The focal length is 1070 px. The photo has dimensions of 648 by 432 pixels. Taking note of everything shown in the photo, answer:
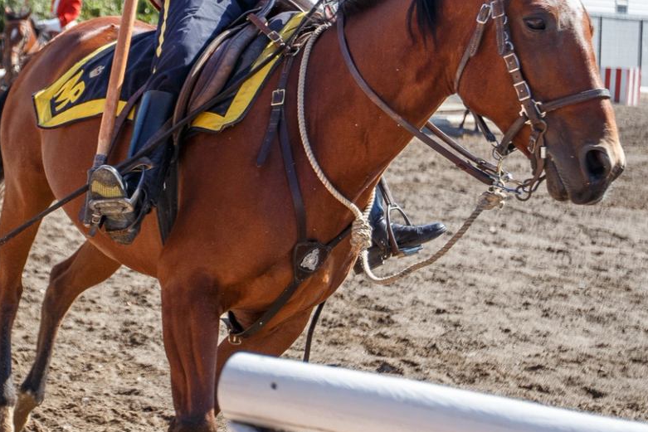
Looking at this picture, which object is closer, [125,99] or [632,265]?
[125,99]

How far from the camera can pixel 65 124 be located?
4324 mm

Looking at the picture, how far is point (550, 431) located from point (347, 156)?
203 cm

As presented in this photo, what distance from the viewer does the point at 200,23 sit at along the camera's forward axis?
386cm

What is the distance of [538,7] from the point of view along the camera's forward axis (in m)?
3.10

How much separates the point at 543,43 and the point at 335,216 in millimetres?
854

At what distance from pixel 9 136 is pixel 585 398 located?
3.25 m

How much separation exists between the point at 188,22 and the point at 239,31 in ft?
0.62

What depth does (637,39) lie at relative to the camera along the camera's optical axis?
3359cm

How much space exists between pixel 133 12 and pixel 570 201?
1.52 meters

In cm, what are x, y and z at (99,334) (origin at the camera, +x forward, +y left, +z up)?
(652, 137, -73)

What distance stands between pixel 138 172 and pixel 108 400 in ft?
7.13

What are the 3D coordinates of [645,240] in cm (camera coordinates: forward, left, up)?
(1071, -297, -20)

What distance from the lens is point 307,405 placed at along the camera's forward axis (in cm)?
159

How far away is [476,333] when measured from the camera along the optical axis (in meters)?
7.06

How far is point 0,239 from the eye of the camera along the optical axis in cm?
446

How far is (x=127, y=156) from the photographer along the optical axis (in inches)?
146

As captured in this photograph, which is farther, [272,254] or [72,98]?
[72,98]

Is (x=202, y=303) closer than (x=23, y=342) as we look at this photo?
Yes

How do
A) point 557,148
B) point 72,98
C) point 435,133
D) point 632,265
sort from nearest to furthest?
1. point 557,148
2. point 435,133
3. point 72,98
4. point 632,265

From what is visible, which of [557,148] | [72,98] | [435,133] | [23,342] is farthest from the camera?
[23,342]

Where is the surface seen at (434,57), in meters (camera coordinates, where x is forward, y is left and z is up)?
(3.37, -0.34, 0.49)

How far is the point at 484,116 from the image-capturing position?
10.9ft
